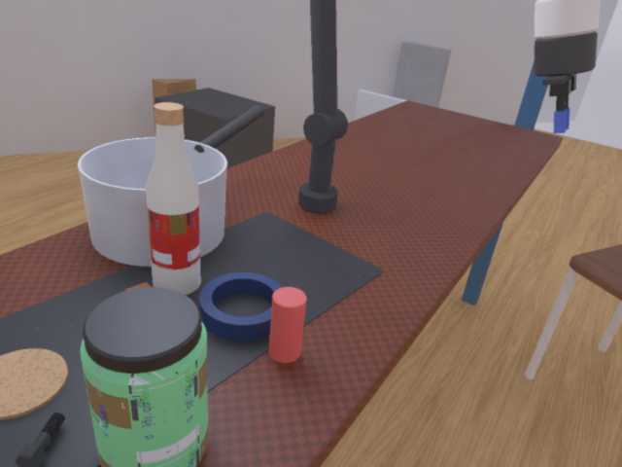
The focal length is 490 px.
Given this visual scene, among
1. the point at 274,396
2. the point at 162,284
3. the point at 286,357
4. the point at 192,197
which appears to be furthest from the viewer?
the point at 162,284

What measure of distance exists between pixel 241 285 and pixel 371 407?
978mm

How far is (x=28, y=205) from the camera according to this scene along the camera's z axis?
231.2 centimetres

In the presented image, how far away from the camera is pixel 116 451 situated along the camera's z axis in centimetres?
36.4

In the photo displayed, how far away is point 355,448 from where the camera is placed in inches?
51.91

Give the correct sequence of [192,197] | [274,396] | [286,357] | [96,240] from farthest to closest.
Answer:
[96,240], [192,197], [286,357], [274,396]

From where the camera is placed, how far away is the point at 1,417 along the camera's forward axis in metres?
0.43

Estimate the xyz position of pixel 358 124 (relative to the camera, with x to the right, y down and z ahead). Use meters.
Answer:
(0.132, -0.307, 1.365)

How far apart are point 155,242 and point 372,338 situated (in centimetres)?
28.1

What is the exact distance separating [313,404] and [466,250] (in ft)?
1.38

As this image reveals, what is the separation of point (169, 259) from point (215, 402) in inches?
7.40

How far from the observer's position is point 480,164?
116.1 cm

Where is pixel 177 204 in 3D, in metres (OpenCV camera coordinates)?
(-0.151, -0.032, 0.550)

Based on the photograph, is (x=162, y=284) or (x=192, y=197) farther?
(x=162, y=284)

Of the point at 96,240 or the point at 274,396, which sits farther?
the point at 96,240

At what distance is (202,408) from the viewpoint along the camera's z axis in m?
0.39

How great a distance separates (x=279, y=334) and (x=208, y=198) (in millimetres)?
240

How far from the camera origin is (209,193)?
2.159ft

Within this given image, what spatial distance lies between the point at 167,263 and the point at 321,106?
0.36 m

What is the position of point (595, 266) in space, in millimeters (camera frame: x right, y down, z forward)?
(808, 92, 1381)

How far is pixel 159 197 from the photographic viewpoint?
0.54m

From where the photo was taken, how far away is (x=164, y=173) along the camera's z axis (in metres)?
0.54

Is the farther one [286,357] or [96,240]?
[96,240]
